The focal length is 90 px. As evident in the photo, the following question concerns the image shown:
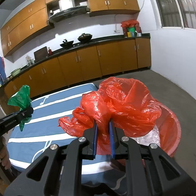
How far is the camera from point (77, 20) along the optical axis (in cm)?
159.6

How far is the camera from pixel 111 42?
150.6 cm

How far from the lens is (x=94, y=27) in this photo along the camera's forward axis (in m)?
1.73

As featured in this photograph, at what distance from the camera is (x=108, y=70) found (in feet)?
5.91

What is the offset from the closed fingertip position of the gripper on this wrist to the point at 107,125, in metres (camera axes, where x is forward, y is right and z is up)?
(-0.022, 0.002, 0.004)

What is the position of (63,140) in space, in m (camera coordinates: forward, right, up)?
(0.287, -0.122, -0.146)

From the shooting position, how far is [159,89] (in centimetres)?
120.0

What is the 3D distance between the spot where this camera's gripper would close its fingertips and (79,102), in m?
0.35

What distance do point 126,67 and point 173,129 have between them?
5.773 feet

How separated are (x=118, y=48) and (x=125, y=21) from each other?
0.93m

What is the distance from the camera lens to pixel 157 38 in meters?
1.25

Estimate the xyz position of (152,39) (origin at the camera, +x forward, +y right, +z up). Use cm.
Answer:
(138.6, 111.2, 122.3)

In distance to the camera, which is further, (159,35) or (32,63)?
(32,63)

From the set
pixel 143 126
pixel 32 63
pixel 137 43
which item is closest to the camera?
pixel 143 126

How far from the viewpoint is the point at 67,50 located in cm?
149.9

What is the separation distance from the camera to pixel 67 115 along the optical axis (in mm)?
395

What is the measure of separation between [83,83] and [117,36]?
1.42 m

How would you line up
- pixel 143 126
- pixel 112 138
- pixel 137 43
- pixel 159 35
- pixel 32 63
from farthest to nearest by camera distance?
1. pixel 32 63
2. pixel 137 43
3. pixel 159 35
4. pixel 143 126
5. pixel 112 138

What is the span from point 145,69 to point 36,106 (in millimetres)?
2163

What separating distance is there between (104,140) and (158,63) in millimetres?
2032

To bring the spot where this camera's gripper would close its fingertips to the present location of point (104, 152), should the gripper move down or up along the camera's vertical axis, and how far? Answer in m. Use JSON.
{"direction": "down", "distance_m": 0.041}

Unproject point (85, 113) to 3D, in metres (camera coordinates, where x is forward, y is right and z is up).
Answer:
(0.132, -0.019, -0.022)

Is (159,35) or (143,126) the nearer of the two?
(143,126)

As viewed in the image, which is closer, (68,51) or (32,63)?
(68,51)

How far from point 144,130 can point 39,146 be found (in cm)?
35.9

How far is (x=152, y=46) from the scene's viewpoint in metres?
1.50

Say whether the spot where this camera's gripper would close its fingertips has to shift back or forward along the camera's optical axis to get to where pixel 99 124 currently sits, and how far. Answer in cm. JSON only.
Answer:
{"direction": "back", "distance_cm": 2.5}
